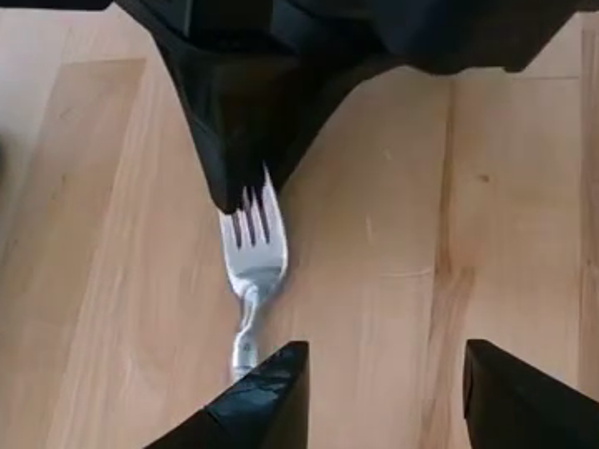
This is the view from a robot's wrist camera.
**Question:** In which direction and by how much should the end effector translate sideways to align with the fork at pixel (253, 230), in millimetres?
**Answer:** 40 millimetres left

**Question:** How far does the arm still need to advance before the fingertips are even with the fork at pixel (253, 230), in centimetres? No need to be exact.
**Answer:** 10 centimetres

